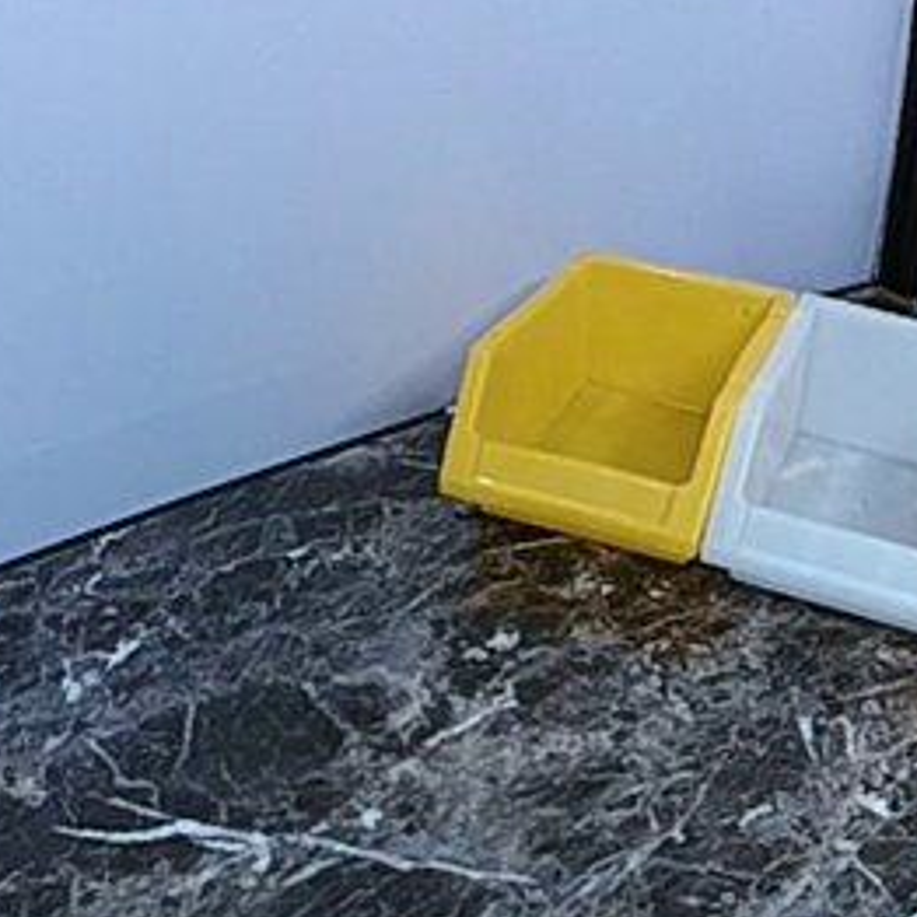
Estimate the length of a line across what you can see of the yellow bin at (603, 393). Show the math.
Actual size ≈ 12.1 cm
Edge pixels: (469, 359), (733, 428)
Apparent size = √((733 - 469)² + (428 - 359)²) = 273 px
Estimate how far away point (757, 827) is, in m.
0.41
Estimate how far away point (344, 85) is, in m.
0.54
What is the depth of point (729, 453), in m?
0.48
